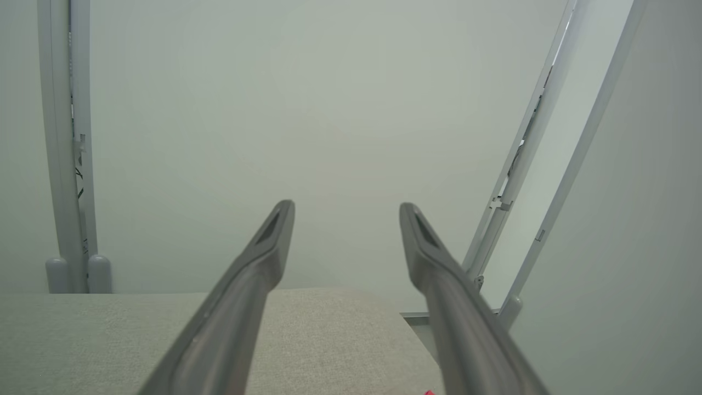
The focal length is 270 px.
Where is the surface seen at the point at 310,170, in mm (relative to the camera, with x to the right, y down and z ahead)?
(-95, -55, 648)

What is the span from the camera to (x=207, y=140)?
561mm

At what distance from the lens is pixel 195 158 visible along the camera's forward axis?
564 millimetres

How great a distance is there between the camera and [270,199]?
25.12 inches

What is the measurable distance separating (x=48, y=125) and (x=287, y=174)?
0.44m

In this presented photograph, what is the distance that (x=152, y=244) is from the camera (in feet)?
1.93

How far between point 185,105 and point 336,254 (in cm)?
49.3

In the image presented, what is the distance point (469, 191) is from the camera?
2.638 ft

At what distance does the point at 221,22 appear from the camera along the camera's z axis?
0.51 metres

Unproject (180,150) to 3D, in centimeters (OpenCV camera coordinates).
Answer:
(-34.7, -8.8, 55.1)

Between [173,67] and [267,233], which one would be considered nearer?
[267,233]

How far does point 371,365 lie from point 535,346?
2.078ft

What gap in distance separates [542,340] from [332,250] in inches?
23.66

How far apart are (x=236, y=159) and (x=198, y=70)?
0.19 metres

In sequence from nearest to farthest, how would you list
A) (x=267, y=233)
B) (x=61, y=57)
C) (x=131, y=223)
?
(x=267, y=233)
(x=61, y=57)
(x=131, y=223)

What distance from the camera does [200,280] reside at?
0.65 metres

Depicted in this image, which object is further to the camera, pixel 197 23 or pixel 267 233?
pixel 197 23

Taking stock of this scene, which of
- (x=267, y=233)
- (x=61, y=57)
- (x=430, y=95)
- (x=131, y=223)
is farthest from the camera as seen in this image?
(x=430, y=95)

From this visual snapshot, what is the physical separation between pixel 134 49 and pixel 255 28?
0.726 feet

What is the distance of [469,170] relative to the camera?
0.78m

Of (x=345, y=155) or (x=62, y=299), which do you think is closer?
(x=62, y=299)

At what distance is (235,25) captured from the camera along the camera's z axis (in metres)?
0.52

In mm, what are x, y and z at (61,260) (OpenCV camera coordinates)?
(-591, 138, 526)
